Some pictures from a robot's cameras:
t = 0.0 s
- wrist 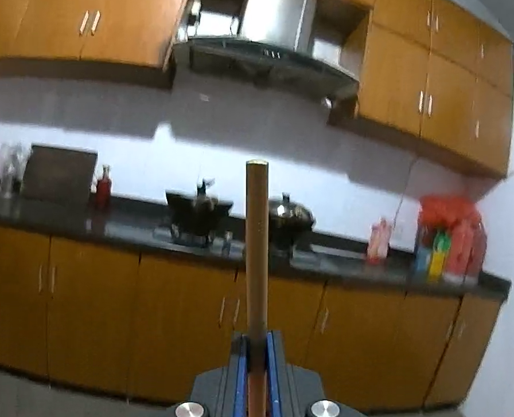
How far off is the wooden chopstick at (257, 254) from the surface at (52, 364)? Approx. 1.60 m
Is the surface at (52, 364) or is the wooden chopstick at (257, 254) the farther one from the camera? The surface at (52, 364)
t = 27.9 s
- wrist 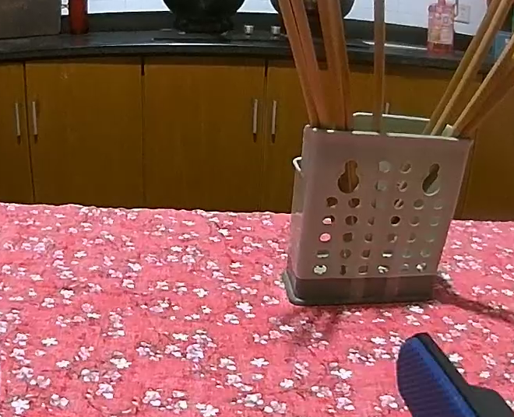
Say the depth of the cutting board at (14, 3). Approx. 1.68 m
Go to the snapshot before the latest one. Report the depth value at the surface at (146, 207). Approx. 1.82 m
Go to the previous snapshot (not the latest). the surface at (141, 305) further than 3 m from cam No
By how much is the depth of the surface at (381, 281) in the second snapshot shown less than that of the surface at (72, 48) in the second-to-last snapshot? 0.98 m
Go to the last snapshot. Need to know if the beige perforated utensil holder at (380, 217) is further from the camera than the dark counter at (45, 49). No
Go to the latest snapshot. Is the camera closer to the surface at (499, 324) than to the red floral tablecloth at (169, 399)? No
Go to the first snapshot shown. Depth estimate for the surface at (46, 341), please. Approx. 1.24 m
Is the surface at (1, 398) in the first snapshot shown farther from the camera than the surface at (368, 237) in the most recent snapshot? Yes
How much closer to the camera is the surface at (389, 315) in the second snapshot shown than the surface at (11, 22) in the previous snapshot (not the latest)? 0.91 m
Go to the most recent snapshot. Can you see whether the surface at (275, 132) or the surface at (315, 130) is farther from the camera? The surface at (275, 132)
